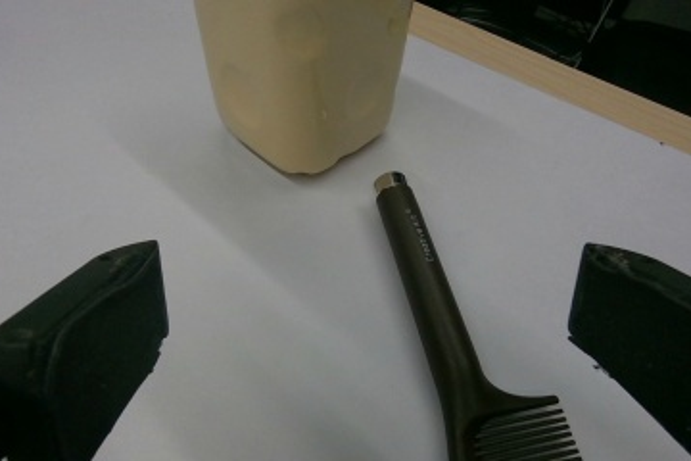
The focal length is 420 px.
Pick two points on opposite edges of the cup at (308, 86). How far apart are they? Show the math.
Actual size ≈ 9.5 cm
Endpoints: (212, 86), (394, 86)
Size in pixels = 394 - 212 = 182 px
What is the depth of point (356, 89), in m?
0.196
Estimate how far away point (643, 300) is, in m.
0.072
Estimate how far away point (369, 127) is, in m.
0.228
